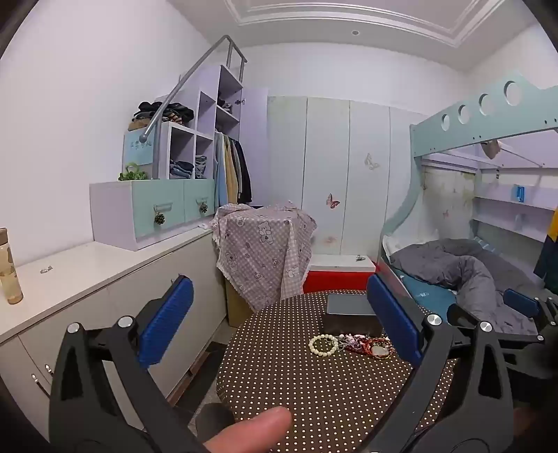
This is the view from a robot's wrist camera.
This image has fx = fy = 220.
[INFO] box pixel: column 352, row 315
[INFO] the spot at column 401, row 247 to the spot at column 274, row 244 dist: 3.8ft
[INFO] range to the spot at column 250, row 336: 1.4ft
